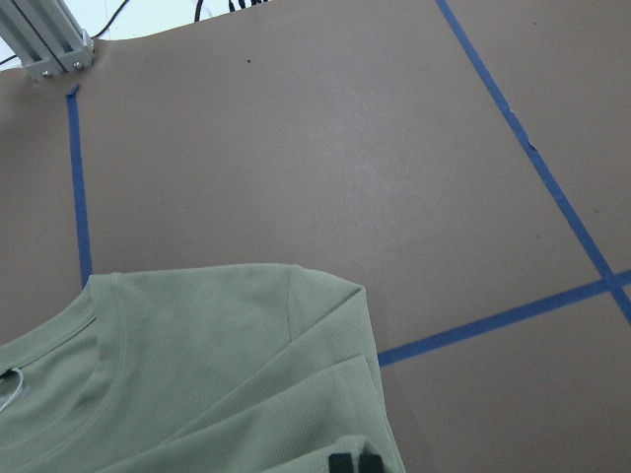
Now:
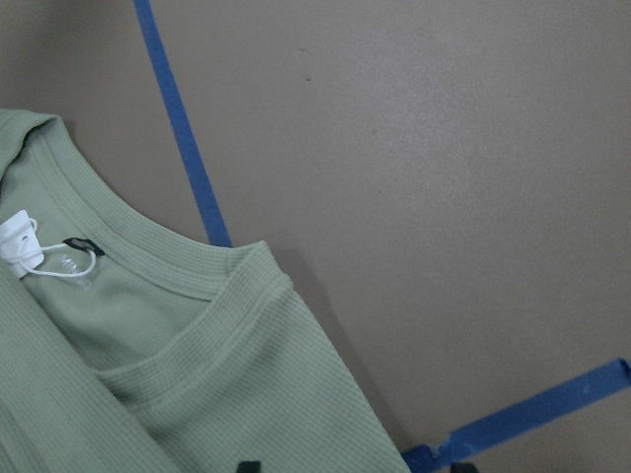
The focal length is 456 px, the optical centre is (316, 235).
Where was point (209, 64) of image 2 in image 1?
[108, 179]
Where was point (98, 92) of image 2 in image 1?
[34, 183]
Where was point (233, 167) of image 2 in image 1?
[107, 250]
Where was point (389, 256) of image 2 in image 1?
[180, 318]
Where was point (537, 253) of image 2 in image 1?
[254, 327]
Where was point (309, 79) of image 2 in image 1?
[165, 202]
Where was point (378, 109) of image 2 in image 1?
[198, 229]
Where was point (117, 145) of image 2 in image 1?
[40, 223]
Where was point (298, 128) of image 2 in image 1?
[151, 232]
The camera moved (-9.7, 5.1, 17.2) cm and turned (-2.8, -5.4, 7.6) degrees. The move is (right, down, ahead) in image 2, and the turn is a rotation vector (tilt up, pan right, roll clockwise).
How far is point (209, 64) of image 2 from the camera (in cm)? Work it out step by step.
In image 1: (108, 179)
Lens distortion: small
Without the rotation = (108, 179) rotated by (2.8, 5.4, -7.6) degrees = (150, 183)
Shift in y = 183 - 64 = 119 px
Pixels from centre = 183 - 235 = -52 px
Depth = (focal length · move down - pixels from centre · move ahead) / shift = (456 · 5.1 - (-52) · 17.2) / 119 = (2325.6 - (-894.4)) / 119 = 3220 / 119 = 27.1 cm
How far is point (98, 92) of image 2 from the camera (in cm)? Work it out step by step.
In image 1: (34, 183)
Lens distortion: small
Without the rotation = (34, 183) rotated by (2.8, 5.4, -7.6) degrees = (84, 197)
Shift in y = 197 - 92 = 105 px
Pixels from centre = 197 - 235 = -38 px
Depth = (focal length · move down - pixels from centre · move ahead) / shift = (456 · 5.1 - (-38) · 17.2) / 105 = (2325.6 - (-653.6)) / 105 = 2979.2 / 105 = 28.4 cm
